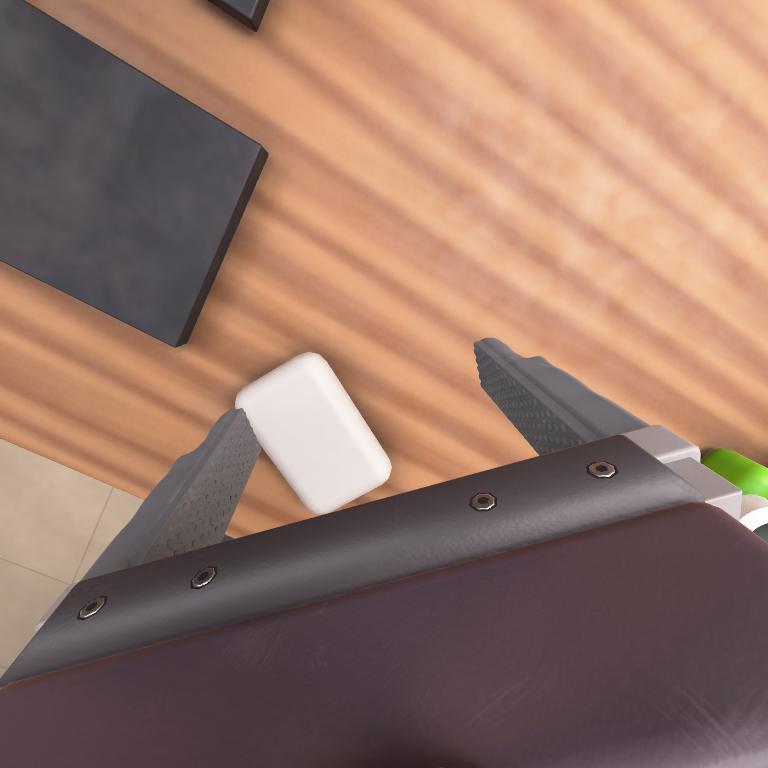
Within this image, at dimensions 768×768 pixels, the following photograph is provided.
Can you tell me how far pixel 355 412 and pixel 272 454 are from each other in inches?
3.15

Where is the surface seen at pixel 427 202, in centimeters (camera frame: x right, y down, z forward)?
(3.5, -14.6, 31.4)

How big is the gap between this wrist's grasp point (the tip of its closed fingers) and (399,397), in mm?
175

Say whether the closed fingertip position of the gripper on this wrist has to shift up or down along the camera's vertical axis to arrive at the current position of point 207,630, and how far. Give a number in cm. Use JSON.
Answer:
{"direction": "down", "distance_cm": 3.0}

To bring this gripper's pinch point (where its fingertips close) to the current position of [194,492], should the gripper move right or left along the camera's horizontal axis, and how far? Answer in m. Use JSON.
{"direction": "left", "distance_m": 0.051}

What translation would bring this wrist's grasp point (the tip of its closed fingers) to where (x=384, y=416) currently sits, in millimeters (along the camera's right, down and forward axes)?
(10, 24, 178)

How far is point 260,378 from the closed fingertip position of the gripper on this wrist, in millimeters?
173

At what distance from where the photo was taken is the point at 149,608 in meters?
0.065

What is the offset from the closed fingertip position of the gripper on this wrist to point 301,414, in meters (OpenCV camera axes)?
(-0.059, 0.019, 0.139)

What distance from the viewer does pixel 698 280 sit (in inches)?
13.31

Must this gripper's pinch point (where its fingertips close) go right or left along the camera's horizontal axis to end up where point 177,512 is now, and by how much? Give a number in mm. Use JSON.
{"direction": "left", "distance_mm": 51}

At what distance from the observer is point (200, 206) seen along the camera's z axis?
29.0cm

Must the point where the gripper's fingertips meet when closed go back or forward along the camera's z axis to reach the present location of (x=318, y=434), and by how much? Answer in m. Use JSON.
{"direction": "forward", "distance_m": 0.144}

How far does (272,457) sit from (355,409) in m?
0.083

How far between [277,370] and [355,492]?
12.7 centimetres

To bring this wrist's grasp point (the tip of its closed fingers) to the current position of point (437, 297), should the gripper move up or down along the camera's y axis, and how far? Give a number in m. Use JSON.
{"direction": "up", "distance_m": 0.081}

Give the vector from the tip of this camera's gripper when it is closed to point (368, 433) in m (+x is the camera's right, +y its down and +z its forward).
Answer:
(-0.004, 0.037, 0.156)

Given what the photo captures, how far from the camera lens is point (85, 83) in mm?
266

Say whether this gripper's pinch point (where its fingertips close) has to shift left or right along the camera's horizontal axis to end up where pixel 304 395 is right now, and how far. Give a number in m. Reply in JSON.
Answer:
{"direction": "left", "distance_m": 0.056}

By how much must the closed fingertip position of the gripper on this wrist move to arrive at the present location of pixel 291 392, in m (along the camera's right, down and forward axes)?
(-0.066, 0.001, 0.133)
